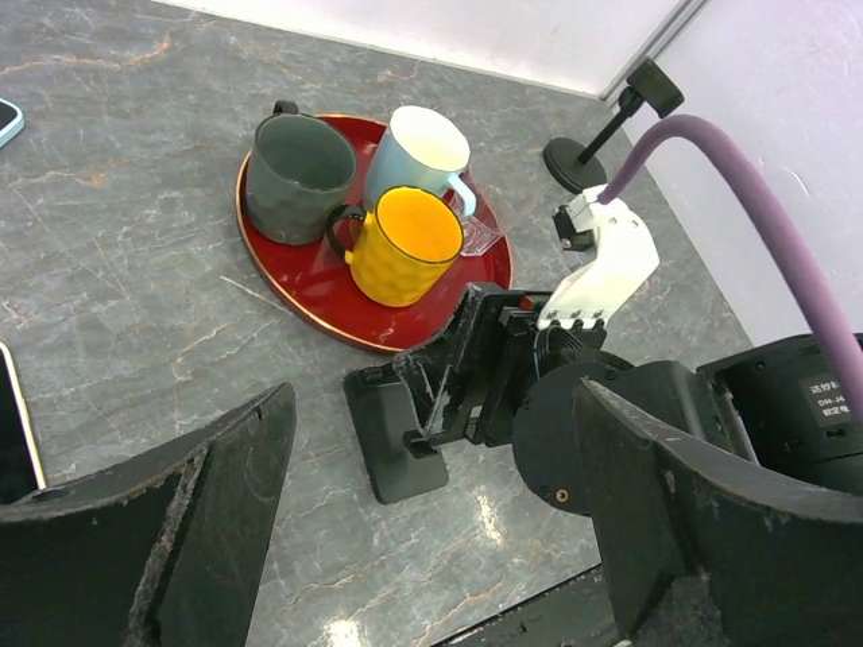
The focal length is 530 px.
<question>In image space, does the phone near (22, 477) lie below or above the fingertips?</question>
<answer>below</answer>
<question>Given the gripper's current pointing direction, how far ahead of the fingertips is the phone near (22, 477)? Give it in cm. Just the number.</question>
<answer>5.3</answer>
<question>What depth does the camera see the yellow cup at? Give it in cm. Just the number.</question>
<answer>46.1</answer>
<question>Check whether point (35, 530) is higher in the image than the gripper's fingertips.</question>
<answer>no</answer>
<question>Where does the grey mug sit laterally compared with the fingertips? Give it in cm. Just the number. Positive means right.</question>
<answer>-12.4</answer>
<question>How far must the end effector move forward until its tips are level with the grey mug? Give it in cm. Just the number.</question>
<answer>28.6</answer>
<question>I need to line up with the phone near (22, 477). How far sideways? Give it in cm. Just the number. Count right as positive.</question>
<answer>-25.6</answer>
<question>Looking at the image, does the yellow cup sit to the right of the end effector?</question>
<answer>no</answer>
